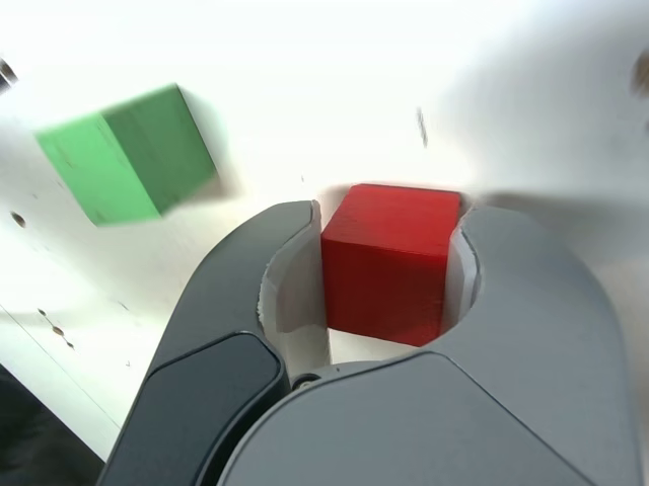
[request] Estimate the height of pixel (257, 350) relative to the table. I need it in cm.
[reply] It's 9.7 cm up.
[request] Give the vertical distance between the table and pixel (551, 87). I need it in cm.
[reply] It's 0.0 cm up.
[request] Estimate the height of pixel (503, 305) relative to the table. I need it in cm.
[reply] It's 7.8 cm up.
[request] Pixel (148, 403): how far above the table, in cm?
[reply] Its height is 11.2 cm.
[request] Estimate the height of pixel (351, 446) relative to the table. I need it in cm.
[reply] Its height is 11.0 cm.
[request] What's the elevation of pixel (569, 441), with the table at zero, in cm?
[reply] Its height is 10.2 cm.
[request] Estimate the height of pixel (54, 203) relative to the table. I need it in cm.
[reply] It's 0.0 cm up.
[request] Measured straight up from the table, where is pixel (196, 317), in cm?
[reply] Its height is 9.3 cm.
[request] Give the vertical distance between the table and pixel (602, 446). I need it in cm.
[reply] It's 10.1 cm up.
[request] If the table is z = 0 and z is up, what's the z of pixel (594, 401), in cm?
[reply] It's 9.5 cm up.
